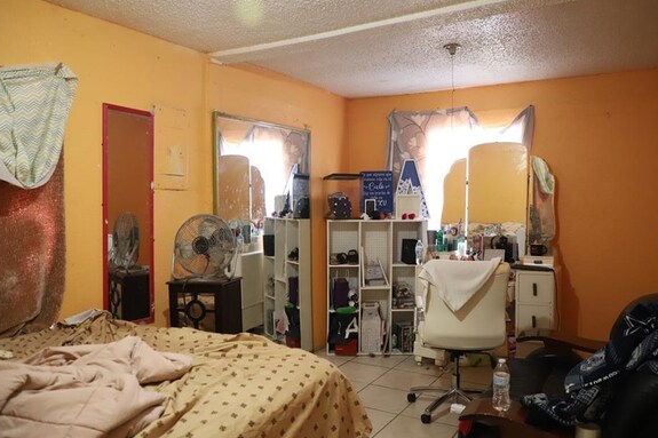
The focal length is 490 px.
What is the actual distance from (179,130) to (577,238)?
11.1 ft

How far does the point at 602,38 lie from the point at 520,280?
1794 mm

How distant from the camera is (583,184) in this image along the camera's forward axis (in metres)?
4.19

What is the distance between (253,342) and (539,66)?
122 inches

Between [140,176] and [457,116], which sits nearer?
[140,176]

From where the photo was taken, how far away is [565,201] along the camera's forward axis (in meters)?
4.25

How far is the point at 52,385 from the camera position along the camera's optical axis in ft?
4.94

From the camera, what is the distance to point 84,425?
137 cm

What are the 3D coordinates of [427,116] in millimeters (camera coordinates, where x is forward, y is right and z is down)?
(4748, 954, -997)

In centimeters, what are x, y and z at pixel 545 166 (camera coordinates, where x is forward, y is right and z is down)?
(422, 187, -46)

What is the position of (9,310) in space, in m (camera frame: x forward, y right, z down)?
(2.30, -1.48, 0.42)

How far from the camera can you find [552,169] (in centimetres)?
427

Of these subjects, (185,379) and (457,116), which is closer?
(185,379)

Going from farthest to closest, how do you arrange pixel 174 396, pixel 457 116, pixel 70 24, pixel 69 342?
pixel 457 116, pixel 70 24, pixel 69 342, pixel 174 396

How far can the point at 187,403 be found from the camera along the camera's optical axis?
1.65 m

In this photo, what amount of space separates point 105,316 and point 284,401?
128 centimetres

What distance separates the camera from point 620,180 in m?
4.07

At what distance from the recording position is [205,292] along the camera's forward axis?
3.05 meters

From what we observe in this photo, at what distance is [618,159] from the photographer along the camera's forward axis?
4065 millimetres

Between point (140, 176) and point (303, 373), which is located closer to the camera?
point (303, 373)

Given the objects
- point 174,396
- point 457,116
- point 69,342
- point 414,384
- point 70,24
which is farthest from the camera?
point 457,116

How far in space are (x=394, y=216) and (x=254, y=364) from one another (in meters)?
2.78

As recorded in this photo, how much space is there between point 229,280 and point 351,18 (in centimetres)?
175
